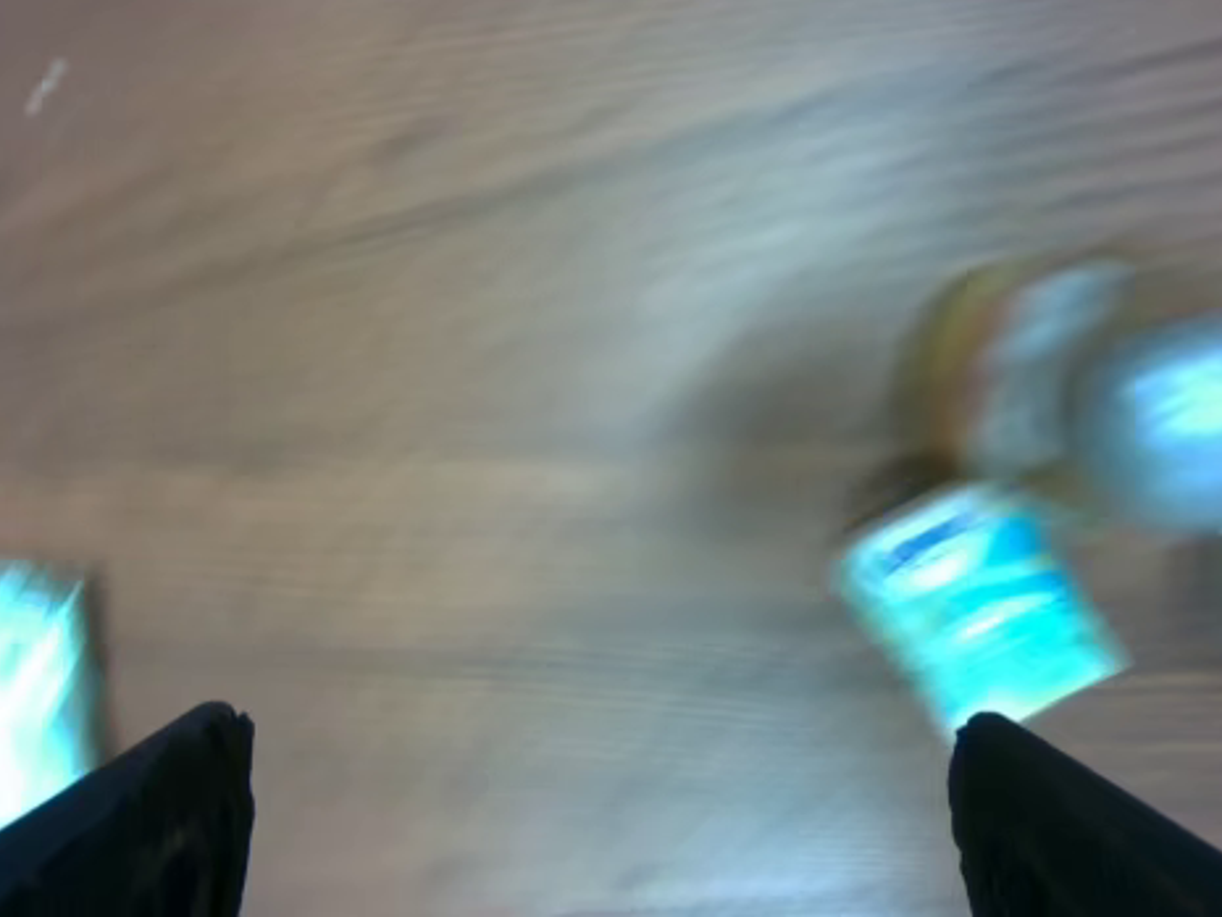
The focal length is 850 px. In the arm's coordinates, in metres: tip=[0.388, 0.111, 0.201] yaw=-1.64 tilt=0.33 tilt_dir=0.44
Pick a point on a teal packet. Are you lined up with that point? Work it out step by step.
Teal packet: pixel (955, 584)
Where the gripper would land: (722, 459)
Gap right in the image ≈ 0.073 m
Gap up in the image ≈ -0.032 m
Image right, in the arm's axes = (cos(yaw), sin(yaw)) = (cos(-1.64), sin(-1.64)) = (-0.069, -0.998)
Image up, in the arm's axes = (-sin(yaw), cos(yaw)) = (0.998, -0.069)
Move = gap right × image right + gap up × image up = 0.073 × (-0.069, -0.998) + (-0.032) × (0.998, -0.069) = (-0.037, -0.071) m
New position = tip + move = (0.388, 0.111) + (-0.037, -0.071) = (0.351, 0.040) m
Length of the move = √((-0.037)² + (-0.071)²) = 0.080 m
Lined up (within 0.02 m)? 0.080 ≥ 0.02, so no
